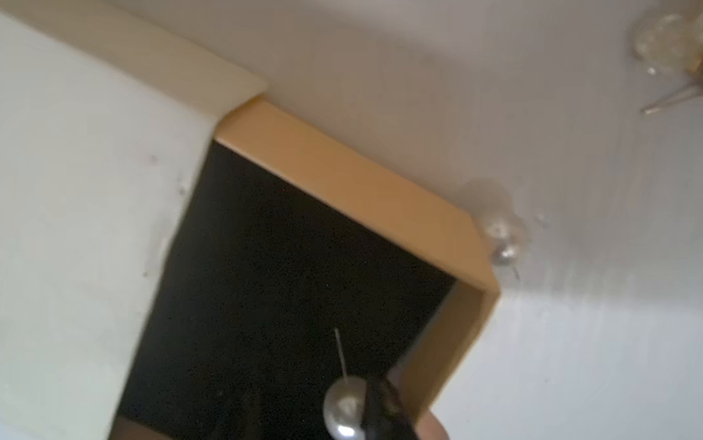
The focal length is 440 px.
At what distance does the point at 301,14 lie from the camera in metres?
0.094

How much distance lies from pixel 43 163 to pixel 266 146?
1.70 inches

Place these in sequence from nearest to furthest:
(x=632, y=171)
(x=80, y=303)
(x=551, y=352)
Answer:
(x=80, y=303) < (x=632, y=171) < (x=551, y=352)

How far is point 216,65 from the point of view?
92mm

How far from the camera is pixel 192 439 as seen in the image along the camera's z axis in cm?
12.8

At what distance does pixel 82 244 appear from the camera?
0.083 m

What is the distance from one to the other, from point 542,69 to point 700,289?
0.067 m

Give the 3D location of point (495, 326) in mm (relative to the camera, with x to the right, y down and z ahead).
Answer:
(38, 26, 127)

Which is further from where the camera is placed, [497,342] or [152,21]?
[497,342]

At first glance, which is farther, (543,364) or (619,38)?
(543,364)

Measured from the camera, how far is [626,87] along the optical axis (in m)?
0.102

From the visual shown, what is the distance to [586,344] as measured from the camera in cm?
12.8

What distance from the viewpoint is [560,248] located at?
0.117 m

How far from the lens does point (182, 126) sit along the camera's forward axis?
7.3 centimetres

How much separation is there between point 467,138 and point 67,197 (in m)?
0.088

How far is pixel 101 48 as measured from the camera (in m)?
0.073

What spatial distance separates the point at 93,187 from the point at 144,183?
0.011m

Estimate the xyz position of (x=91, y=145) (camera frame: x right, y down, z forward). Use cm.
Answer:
(-4.8, -1.3, 7.5)

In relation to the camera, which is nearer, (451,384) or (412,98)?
(412,98)

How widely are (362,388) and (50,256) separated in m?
0.073

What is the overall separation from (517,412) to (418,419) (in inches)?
2.06

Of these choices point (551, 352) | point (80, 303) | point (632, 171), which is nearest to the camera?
point (80, 303)

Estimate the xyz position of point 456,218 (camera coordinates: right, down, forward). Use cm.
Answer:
(2.4, -0.1, 10.7)
